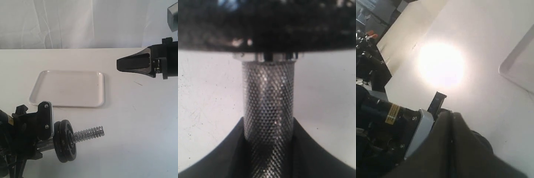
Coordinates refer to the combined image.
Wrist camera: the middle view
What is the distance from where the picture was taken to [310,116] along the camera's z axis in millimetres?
153

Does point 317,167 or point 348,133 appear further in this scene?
point 348,133

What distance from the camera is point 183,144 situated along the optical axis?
6.58 inches

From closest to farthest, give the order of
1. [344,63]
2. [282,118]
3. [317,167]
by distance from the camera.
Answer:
1. [317,167]
2. [282,118]
3. [344,63]

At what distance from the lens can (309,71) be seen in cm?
15.2

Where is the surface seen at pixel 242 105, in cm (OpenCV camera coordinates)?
(-2.1, 1.4, 15.7)

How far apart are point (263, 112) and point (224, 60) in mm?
88

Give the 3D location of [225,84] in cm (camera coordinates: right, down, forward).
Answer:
(-3.6, -0.4, 15.8)

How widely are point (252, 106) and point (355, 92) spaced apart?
9.5 centimetres

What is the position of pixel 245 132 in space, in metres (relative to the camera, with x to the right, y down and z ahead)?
(-0.011, 0.022, 0.096)

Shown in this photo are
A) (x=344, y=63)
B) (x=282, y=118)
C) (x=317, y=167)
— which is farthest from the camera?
(x=344, y=63)

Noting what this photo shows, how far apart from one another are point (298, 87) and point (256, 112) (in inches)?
2.91

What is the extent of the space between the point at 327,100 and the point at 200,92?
0.355 ft

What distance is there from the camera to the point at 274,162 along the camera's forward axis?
0.092m

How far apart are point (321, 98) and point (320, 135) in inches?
1.19

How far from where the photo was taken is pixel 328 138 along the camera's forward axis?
0.496ft

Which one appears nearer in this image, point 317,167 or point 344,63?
point 317,167

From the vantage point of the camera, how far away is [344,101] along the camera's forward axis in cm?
14.7

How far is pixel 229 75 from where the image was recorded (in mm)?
157

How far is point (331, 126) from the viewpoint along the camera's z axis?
15.0 centimetres

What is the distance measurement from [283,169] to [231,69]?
9.4cm

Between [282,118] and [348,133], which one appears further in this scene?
[348,133]

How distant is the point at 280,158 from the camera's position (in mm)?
92
